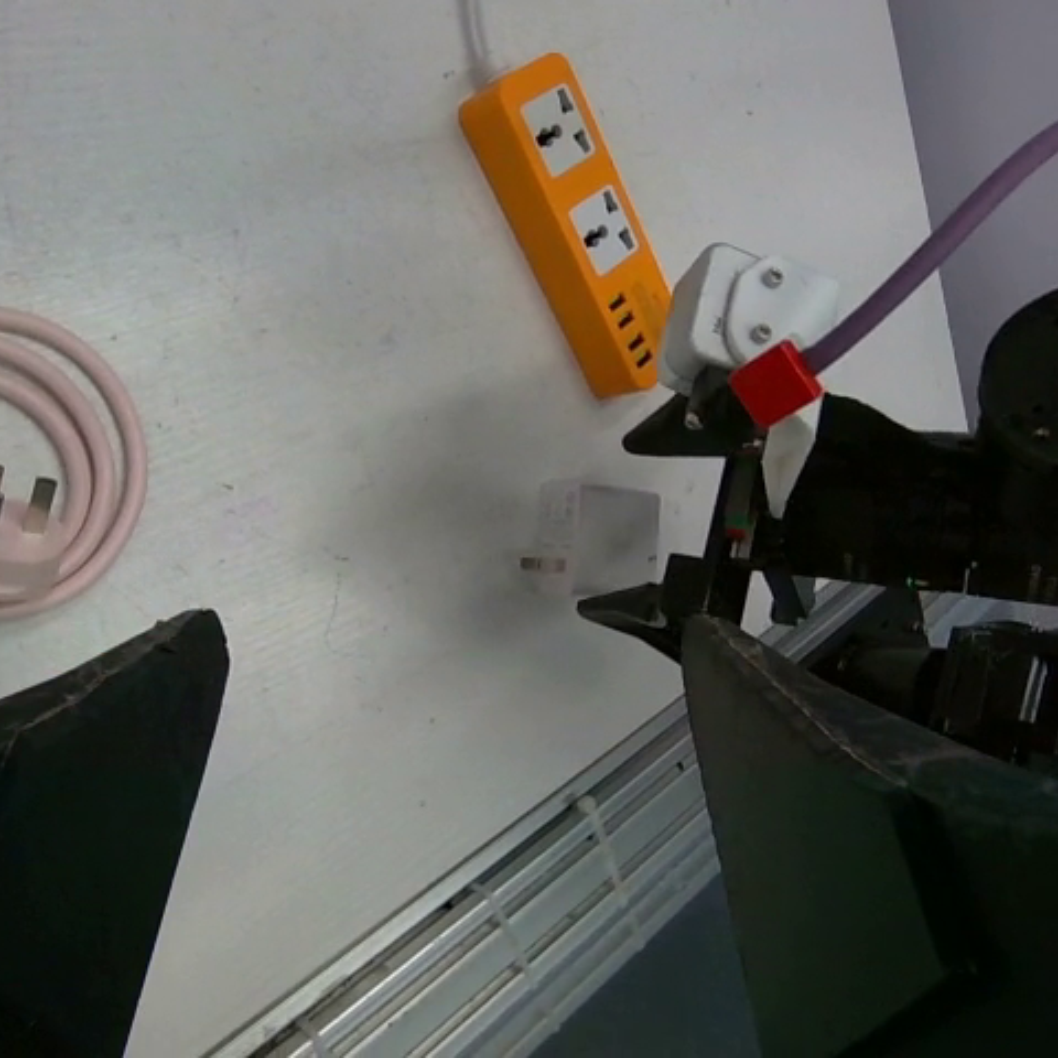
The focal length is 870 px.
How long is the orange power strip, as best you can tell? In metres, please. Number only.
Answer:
0.157
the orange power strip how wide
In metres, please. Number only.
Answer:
0.057
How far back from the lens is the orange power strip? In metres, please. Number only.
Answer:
0.384
